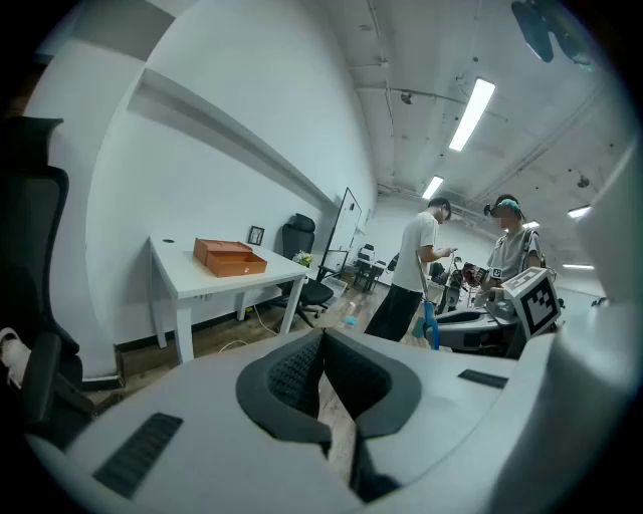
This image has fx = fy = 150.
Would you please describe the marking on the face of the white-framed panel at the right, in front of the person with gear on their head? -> It has a blocky black-and-white pattern of squares, like a visual marker.
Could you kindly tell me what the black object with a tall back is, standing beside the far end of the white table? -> It is a black office chair.
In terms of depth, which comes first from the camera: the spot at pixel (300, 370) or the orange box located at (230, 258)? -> The spot at pixel (300, 370)
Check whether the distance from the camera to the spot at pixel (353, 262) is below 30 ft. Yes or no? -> Yes
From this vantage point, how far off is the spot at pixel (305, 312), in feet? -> Roughly 7.6 ft
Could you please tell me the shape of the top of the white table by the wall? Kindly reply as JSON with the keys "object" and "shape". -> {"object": "white table top", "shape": "rectangular"}
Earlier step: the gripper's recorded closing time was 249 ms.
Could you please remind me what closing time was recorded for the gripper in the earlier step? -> 249 ms
